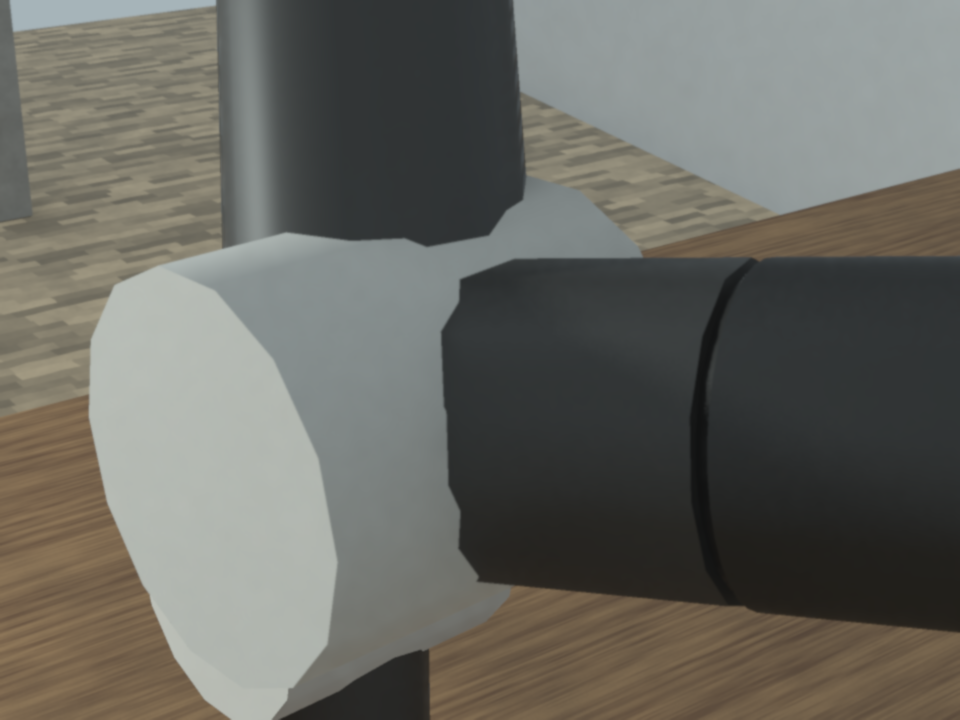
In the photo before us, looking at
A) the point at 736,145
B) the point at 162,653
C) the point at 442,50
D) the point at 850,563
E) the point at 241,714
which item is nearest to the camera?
the point at 850,563

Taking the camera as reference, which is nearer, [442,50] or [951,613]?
[951,613]

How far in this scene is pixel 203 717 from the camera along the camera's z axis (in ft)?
2.179

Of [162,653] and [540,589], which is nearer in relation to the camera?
[162,653]

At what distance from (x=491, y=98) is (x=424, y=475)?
0.252ft

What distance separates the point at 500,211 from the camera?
0.998 feet

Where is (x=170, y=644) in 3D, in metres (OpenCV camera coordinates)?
(-0.091, 0.083, 0.499)

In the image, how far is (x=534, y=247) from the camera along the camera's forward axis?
0.300 meters

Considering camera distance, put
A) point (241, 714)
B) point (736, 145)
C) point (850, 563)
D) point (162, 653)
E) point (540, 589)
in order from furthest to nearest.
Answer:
point (736, 145) → point (540, 589) → point (162, 653) → point (241, 714) → point (850, 563)

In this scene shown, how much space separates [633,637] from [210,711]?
17.8 cm

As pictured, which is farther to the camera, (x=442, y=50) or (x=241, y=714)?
(x=241, y=714)

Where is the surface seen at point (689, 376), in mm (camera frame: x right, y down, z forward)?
(31, 2, 256)

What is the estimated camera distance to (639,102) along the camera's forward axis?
3.973 m

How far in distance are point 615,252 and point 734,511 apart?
0.070 metres

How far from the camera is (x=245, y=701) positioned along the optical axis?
1.553 ft

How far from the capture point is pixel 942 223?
1239 millimetres

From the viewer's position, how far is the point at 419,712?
50.5 cm

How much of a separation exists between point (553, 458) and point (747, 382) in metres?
0.034

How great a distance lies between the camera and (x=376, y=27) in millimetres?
301

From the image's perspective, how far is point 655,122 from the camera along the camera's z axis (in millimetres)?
3923

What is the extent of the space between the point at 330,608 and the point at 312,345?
0.041 m

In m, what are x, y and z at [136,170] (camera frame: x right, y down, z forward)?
(-0.774, -0.427, 3.843)
